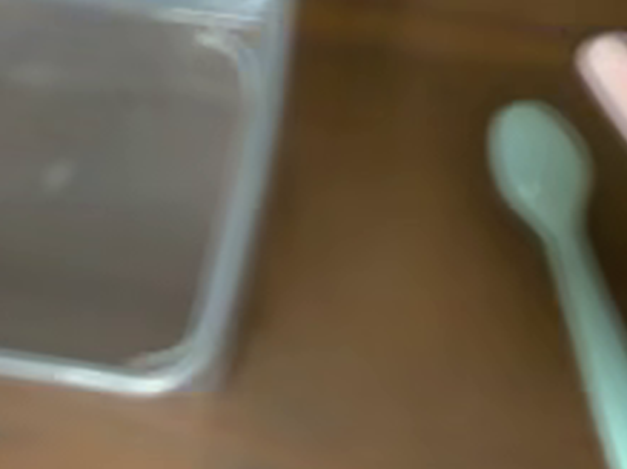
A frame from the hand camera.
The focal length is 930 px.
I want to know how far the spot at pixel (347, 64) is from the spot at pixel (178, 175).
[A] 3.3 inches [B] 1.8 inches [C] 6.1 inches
[A]
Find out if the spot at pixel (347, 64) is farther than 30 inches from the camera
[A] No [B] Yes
[A]
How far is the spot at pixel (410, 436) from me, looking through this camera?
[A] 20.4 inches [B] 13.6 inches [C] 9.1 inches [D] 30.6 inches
[B]
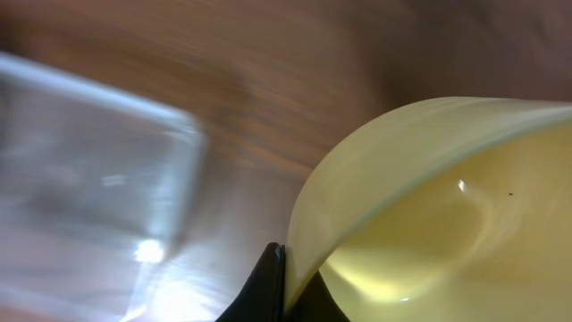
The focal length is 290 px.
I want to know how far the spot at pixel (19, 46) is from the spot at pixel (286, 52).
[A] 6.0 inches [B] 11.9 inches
[B]
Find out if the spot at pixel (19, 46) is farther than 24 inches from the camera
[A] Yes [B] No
[B]
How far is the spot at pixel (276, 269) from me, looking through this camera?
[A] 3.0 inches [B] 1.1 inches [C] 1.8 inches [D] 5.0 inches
[A]
